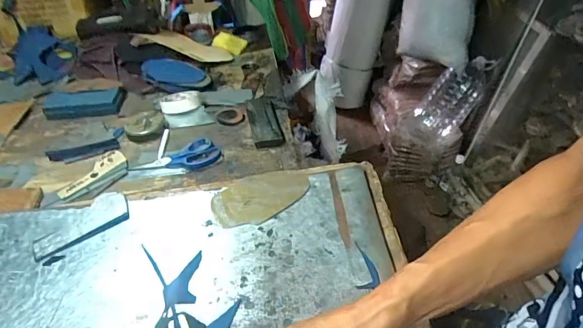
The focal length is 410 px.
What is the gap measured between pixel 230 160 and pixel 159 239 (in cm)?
20.9

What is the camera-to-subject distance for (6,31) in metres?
1.059

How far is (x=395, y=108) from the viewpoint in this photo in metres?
2.037

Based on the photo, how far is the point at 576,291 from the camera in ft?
0.980

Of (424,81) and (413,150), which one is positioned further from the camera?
(424,81)

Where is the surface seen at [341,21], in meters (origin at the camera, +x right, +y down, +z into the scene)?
(0.261, -0.739, 2.113)

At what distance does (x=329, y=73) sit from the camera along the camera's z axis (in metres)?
2.398

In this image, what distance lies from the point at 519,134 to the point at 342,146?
1076mm

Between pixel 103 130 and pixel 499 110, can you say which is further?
pixel 499 110

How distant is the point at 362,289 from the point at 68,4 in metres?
1.045

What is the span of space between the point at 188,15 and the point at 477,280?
1051 mm

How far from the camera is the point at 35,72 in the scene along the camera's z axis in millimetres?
1012

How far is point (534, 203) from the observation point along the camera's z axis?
34.2cm

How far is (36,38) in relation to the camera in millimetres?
1083

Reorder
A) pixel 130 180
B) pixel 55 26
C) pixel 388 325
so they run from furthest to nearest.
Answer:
pixel 55 26 → pixel 130 180 → pixel 388 325

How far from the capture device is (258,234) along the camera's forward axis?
55.2 centimetres

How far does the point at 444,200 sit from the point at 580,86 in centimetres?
64.4

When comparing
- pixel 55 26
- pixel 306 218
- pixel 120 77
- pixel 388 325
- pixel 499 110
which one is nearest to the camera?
pixel 388 325

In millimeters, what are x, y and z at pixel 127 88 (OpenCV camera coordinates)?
(-396, -184, 983)

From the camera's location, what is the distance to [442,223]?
5.532ft

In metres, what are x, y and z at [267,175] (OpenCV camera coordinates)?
(-0.037, 0.018, 0.625)

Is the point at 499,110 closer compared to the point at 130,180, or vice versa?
the point at 130,180

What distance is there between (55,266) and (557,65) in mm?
1691
